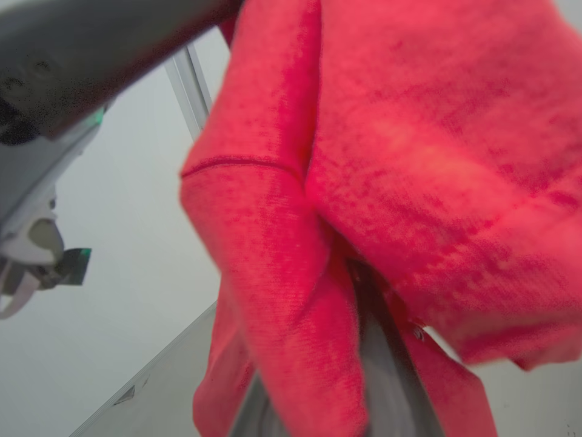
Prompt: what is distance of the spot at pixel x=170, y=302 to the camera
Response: 720 mm

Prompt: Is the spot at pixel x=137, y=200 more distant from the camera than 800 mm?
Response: no

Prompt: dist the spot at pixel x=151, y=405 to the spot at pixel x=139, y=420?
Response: 33 mm

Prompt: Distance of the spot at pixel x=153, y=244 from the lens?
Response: 678 mm

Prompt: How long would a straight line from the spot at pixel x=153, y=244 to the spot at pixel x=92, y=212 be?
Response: 136 mm

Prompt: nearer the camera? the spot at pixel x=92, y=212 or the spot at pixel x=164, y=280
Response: the spot at pixel x=92, y=212

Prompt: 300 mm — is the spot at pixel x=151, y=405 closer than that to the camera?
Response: no

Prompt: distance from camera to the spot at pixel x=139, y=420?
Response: 650 mm

